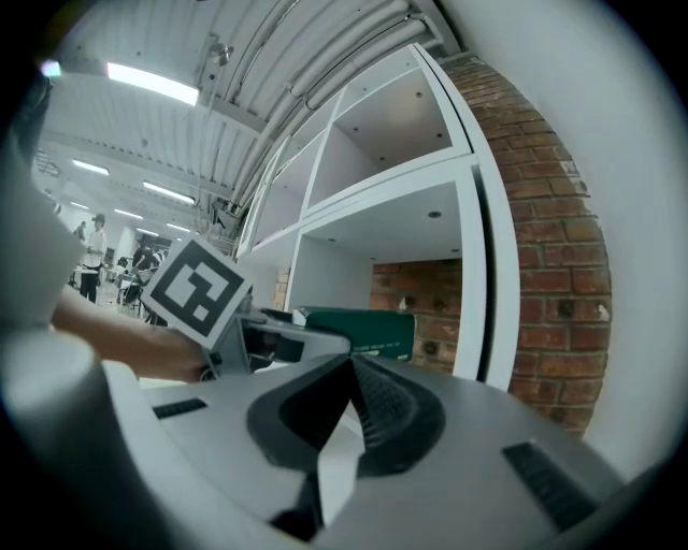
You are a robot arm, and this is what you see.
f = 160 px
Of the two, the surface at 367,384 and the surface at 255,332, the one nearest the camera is the surface at 367,384.
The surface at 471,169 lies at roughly 4.2 inches from the camera.
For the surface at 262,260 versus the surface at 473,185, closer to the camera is the surface at 473,185.
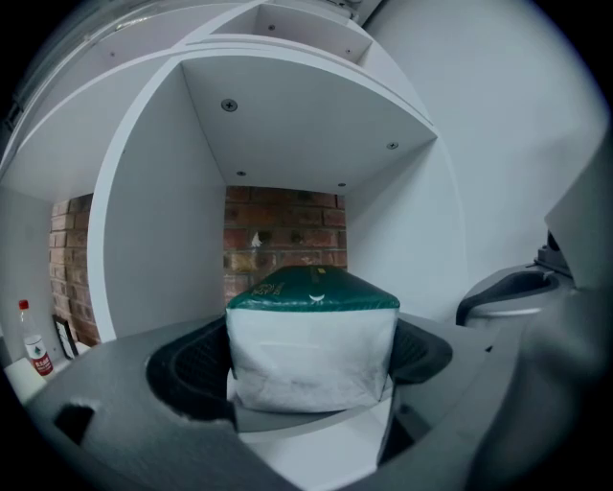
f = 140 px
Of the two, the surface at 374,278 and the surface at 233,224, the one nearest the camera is the surface at 374,278.
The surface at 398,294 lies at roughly 7.4 inches from the camera.
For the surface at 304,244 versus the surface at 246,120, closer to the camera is the surface at 246,120.
